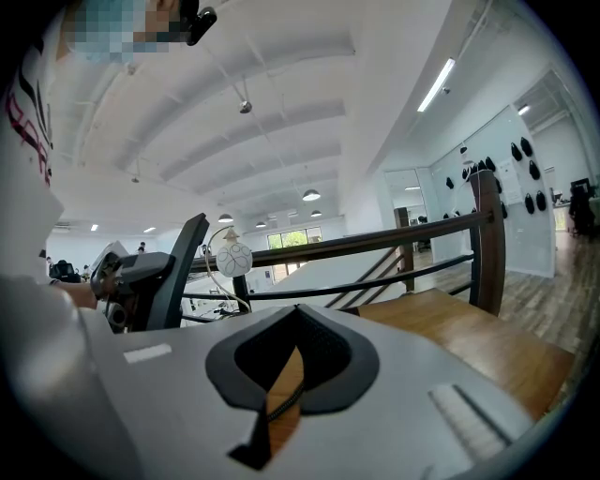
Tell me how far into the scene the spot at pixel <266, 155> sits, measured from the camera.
395.8 centimetres

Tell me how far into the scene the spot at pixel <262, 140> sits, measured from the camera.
333.4 centimetres

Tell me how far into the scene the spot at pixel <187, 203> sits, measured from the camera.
493.7 centimetres

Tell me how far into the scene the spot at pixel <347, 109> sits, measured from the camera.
248.1 centimetres

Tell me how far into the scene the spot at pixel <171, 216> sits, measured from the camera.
455.1 centimetres

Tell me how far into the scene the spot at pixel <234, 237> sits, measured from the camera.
53.3 centimetres

